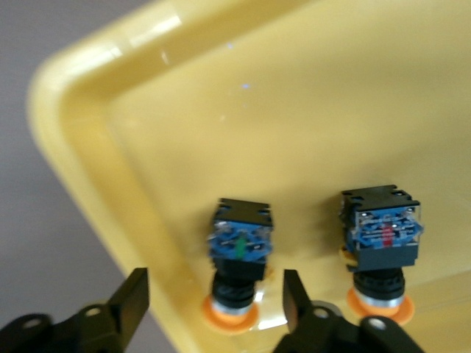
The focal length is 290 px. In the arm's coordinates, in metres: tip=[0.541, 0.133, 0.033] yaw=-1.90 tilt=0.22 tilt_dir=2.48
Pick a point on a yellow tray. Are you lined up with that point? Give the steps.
Yellow tray: at (221, 110)
Spot straight below the gripper: (220, 273)
Error right in the image ≈ -0.001 m
Error up in the image ≈ 0.093 m
Image right, in the arm's axes = (cos(yaw), sin(yaw)) = (cos(-1.90), sin(-1.90)) = (-0.323, -0.946)
Image up, in the arm's axes = (-sin(yaw), cos(yaw)) = (0.946, -0.323)
Move = error right × image right + error up × image up = -0.001 × (-0.323, -0.946) + 0.093 × (0.946, -0.323) = (0.088, -0.029) m
Target = tip + move = (0.541, 0.133) + (0.088, -0.029) = (0.629, 0.104) m
Distance to move = √(0.088² + (-0.029)²) = 0.093 m
Lined up (within 0.02 m)? 0.093 ≥ 0.02, so no
